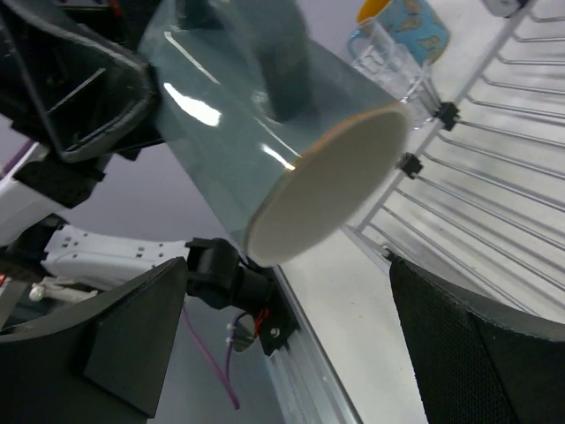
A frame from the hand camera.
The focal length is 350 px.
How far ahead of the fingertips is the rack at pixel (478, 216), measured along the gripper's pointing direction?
It's 14.0 cm.
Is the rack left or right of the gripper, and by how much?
It comes to 19.0 cm right.
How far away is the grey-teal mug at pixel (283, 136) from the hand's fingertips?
6.7 cm from the fingertips.
